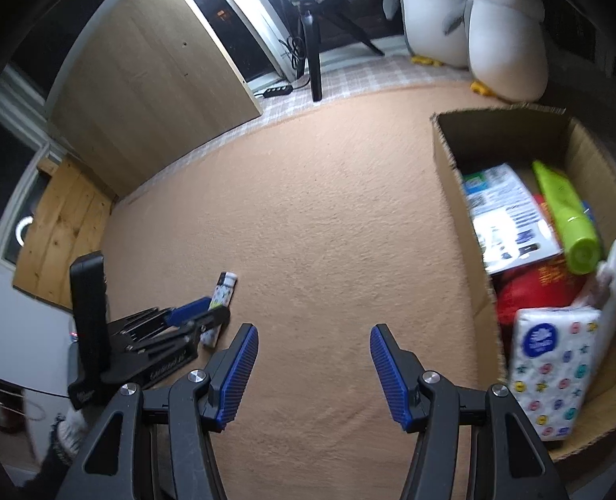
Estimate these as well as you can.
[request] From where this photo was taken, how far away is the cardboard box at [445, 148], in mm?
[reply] 143 millimeters
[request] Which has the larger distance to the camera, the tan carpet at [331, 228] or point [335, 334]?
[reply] the tan carpet at [331, 228]
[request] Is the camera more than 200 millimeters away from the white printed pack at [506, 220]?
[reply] nope
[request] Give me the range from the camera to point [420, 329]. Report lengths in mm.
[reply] 166 millimeters
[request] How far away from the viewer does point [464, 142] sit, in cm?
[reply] 17.6 centimeters
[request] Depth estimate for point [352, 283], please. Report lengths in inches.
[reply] 8.1 inches
